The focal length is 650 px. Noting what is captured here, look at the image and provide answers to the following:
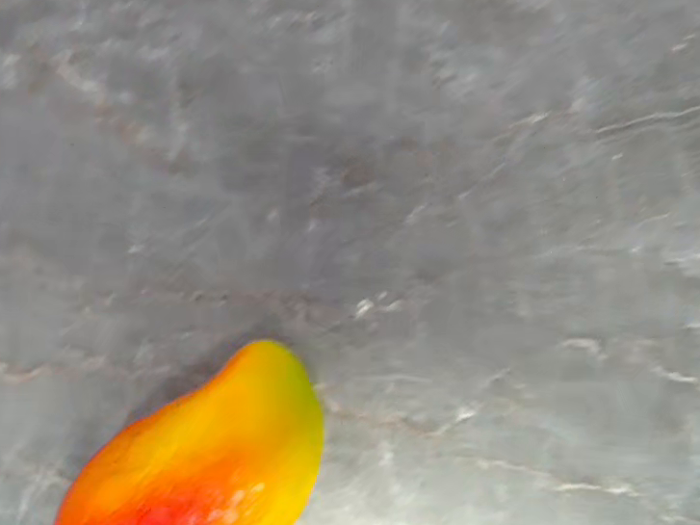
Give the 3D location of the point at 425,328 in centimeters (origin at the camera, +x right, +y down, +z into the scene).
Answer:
(2.4, 1.9, 20.5)

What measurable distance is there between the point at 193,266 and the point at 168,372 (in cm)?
3.2

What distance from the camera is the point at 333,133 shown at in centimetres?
20.5

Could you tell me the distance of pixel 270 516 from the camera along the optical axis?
0.164 m

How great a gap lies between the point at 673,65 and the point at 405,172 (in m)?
0.094

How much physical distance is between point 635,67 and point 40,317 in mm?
203

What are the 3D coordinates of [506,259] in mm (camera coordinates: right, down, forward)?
(50, -1, 207)

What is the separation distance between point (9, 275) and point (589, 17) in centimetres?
20.0

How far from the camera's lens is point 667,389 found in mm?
208

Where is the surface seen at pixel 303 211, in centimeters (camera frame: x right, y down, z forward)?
(-1.5, -1.5, 20.4)

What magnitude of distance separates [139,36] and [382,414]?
5.33 inches

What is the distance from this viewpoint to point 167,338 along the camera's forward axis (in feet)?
0.662

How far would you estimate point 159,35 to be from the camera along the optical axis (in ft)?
0.668

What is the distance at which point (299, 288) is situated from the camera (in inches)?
8.03

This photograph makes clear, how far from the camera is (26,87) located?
0.662 feet

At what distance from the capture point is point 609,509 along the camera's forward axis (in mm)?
206

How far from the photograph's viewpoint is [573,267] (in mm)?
208
